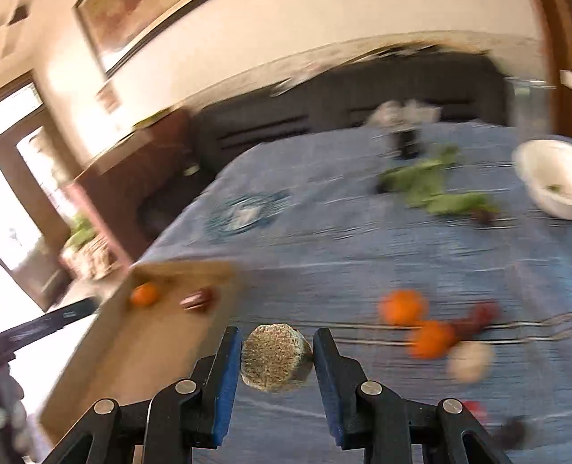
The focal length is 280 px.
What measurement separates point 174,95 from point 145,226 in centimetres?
105.2

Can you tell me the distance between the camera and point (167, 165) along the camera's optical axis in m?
1.606

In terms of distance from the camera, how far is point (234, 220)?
46.5 cm

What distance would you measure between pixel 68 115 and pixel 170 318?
11.250ft

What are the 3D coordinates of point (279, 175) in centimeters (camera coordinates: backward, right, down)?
(-54.5, -1.3, -11.3)

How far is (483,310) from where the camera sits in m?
0.185

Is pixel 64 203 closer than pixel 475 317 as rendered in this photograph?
No

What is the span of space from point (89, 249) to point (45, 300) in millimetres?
1392

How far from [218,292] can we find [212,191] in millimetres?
329

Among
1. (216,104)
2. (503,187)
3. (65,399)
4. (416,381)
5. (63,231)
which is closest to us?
(416,381)

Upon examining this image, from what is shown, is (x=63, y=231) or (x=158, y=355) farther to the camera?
(x=63, y=231)

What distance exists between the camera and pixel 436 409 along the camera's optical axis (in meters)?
0.061

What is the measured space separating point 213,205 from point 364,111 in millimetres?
941

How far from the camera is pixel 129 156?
139.7cm

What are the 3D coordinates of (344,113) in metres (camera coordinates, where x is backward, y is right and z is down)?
(-1.196, 0.276, -0.560)

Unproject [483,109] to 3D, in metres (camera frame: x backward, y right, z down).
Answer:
(-0.890, 0.857, -0.562)

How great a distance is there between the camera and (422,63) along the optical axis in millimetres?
947

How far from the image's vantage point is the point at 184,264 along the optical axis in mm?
344

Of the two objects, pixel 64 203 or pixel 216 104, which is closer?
pixel 216 104

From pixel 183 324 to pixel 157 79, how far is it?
211.5cm

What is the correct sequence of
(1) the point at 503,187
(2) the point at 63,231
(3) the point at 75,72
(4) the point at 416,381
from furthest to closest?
(2) the point at 63,231 → (3) the point at 75,72 → (1) the point at 503,187 → (4) the point at 416,381

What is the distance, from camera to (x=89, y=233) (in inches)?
75.14

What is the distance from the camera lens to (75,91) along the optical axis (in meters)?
2.001
